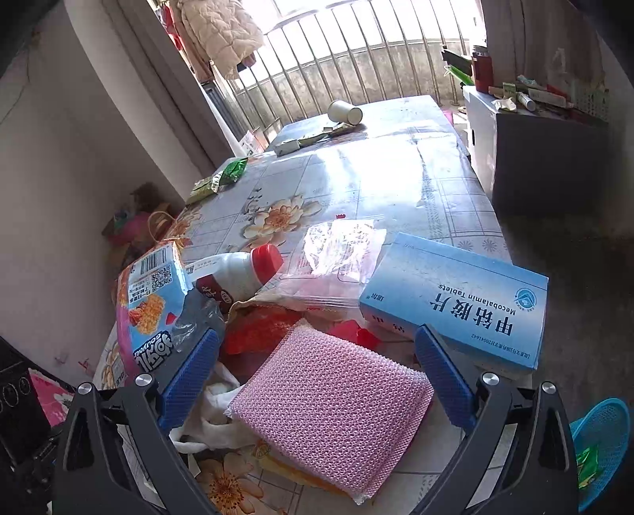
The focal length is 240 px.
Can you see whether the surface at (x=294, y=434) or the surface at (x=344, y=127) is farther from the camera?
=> surface at (x=344, y=127)
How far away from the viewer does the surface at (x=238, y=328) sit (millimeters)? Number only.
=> 197
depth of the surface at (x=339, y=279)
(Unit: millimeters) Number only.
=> 176
